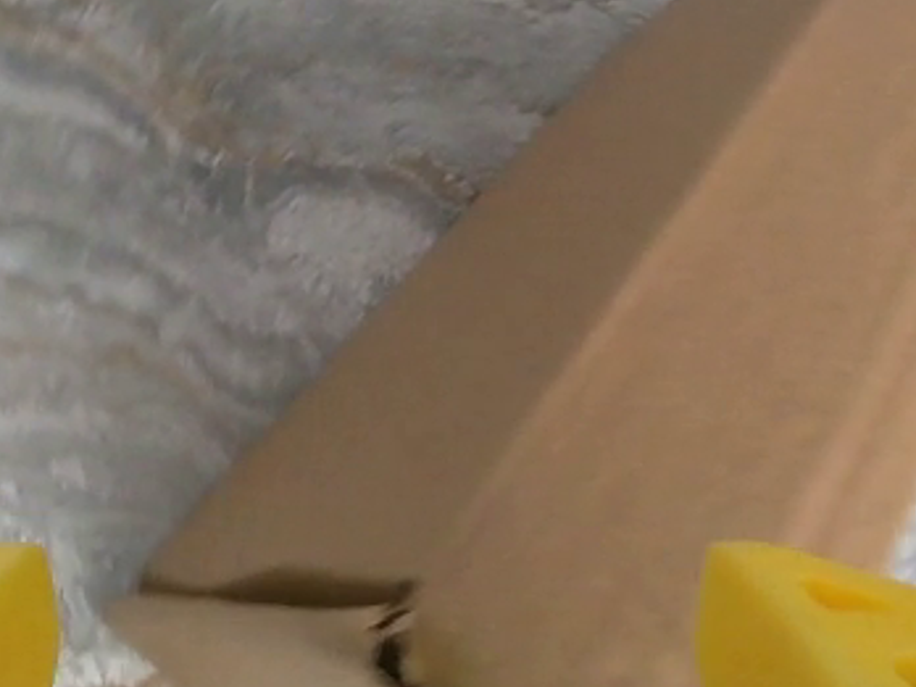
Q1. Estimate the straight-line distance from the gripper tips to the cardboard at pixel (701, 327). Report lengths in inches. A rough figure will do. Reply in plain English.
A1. 3 in from the fingertips.

